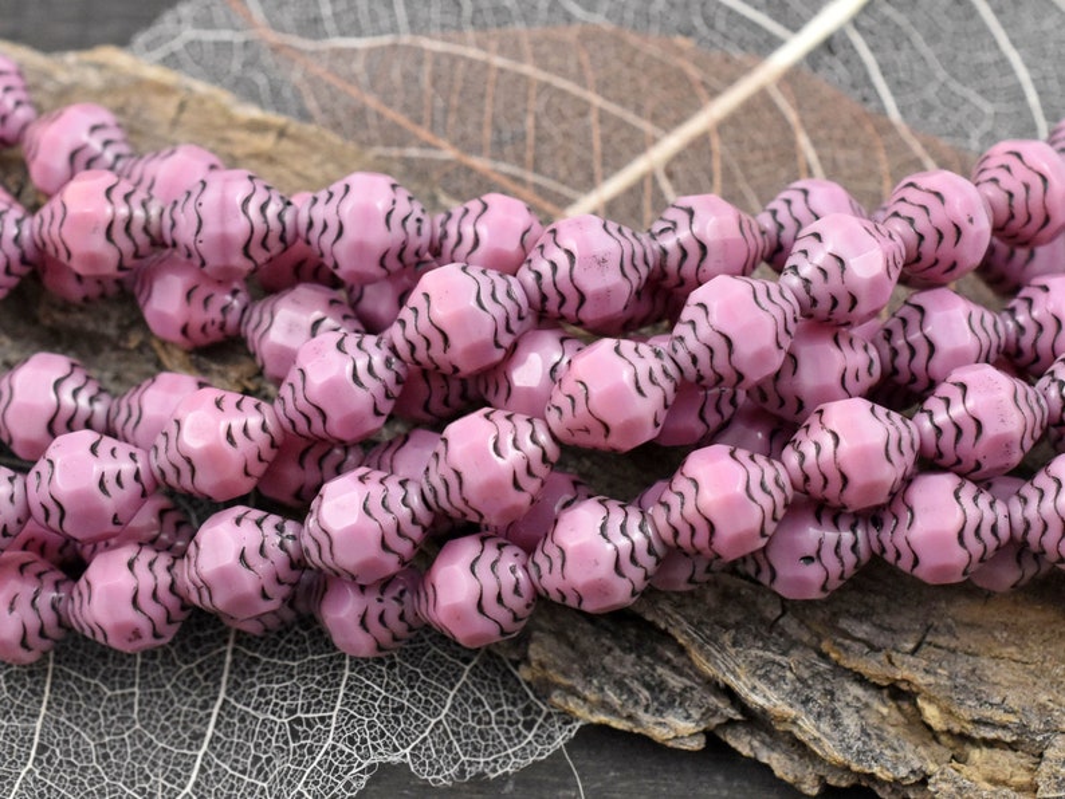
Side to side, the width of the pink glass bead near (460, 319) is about 1.1 cm.
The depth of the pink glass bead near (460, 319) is 15.2 cm.
